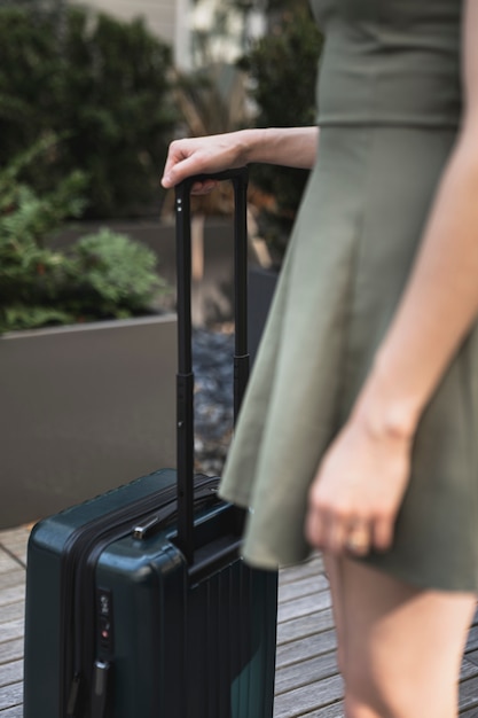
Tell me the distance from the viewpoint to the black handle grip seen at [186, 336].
1.77 m
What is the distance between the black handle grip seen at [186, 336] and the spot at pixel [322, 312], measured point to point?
0.40 m
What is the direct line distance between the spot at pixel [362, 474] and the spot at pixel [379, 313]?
0.16 m
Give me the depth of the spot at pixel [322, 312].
1.40 m
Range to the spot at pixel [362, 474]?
1.32 m
